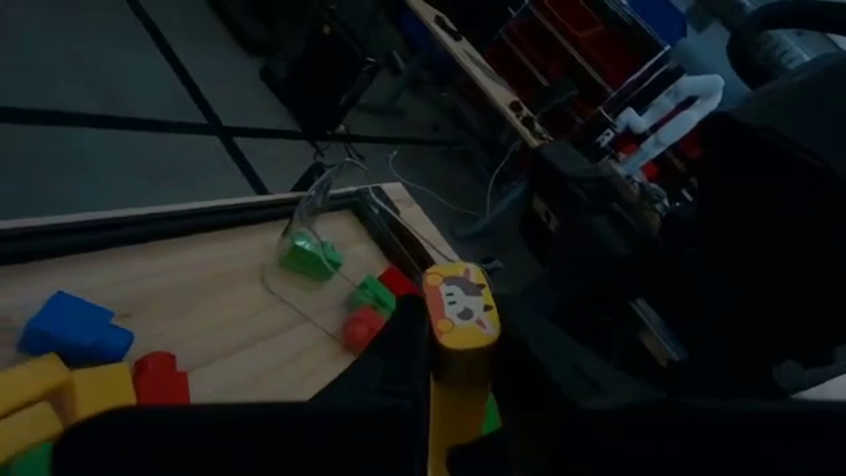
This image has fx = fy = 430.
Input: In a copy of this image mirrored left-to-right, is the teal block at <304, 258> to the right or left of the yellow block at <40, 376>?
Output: Left
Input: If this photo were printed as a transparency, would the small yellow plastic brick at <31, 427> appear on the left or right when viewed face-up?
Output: Left
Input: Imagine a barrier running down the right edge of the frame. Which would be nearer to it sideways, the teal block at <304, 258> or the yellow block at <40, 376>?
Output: The teal block
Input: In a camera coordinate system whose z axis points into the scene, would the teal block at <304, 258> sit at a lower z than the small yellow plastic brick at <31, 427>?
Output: No
